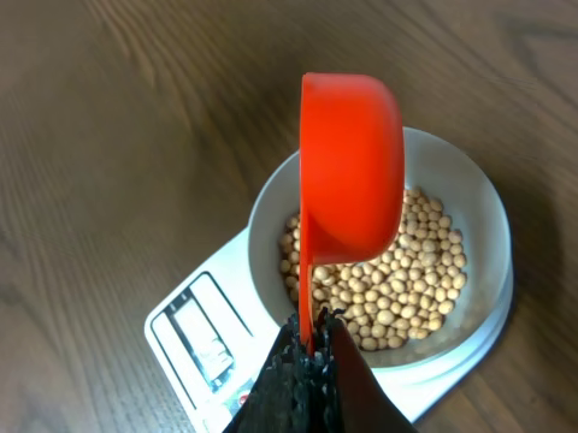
What distance separates the spot at <46, 250> from the camera in cm?
33.5 centimetres
Tell which is farther away: the spot at <312, 396> or the spot at <52, 113>.
The spot at <52, 113>
How far is the spot at <359, 255> from me, looking through this camera in cm?
11.4 centimetres
